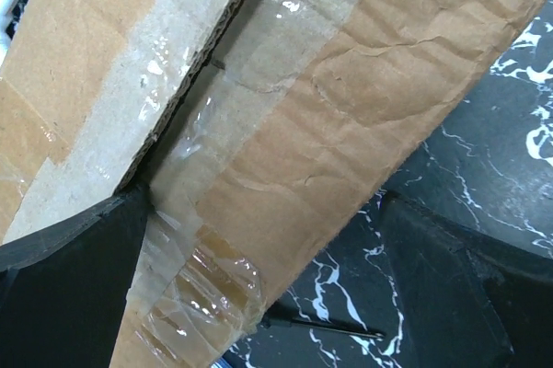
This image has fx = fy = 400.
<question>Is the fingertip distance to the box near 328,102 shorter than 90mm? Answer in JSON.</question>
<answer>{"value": true}</answer>
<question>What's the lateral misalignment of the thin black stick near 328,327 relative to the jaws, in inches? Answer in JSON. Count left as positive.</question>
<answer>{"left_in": -2.2}</answer>
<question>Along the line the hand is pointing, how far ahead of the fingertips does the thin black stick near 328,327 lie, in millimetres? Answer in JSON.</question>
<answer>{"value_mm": 21}</answer>
